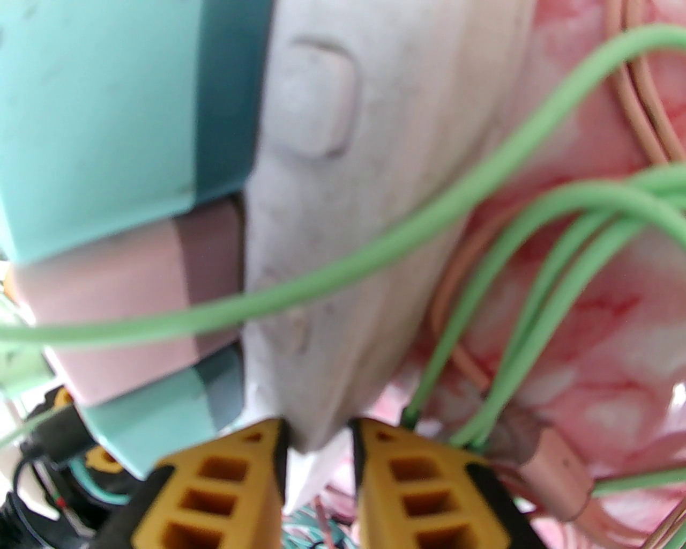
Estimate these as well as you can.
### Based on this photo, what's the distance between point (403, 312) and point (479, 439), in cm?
4.0 centimetres.

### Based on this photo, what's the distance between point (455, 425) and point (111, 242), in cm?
9.1 centimetres.

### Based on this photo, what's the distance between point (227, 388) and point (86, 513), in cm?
13.2 centimetres.

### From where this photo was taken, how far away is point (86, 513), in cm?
10.8 centimetres.

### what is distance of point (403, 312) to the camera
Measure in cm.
6.4 centimetres.

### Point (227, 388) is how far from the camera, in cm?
8.7 centimetres.

